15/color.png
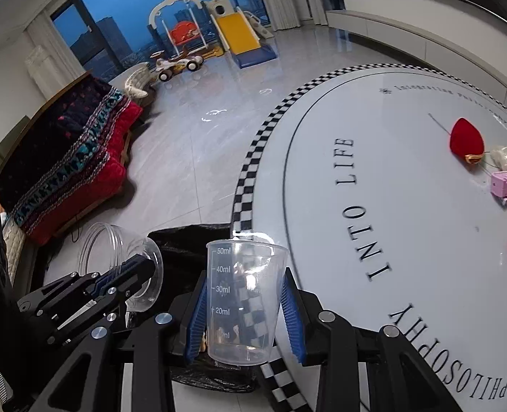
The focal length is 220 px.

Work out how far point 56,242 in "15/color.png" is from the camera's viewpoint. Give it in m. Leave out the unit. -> 1.013
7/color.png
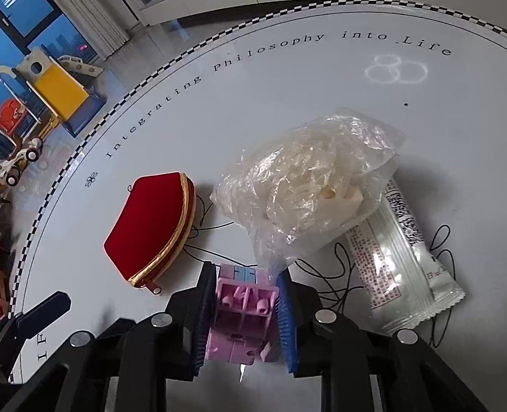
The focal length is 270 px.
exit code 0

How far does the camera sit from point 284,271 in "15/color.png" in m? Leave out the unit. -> 0.110
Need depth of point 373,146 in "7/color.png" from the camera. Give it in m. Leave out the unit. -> 0.101
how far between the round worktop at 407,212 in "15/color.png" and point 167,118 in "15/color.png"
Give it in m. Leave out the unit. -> 1.586
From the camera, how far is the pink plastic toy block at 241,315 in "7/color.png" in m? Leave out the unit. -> 0.101
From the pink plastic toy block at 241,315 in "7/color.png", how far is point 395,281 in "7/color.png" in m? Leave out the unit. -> 0.068
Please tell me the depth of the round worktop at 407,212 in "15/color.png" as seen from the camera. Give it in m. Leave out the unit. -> 0.179
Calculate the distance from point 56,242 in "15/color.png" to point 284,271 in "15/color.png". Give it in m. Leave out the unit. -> 1.607
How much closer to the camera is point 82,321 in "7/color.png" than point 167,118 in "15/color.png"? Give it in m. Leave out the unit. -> 1.222
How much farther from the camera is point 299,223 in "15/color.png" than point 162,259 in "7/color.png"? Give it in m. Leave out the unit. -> 0.039
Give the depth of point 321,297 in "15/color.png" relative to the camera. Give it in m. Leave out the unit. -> 0.161
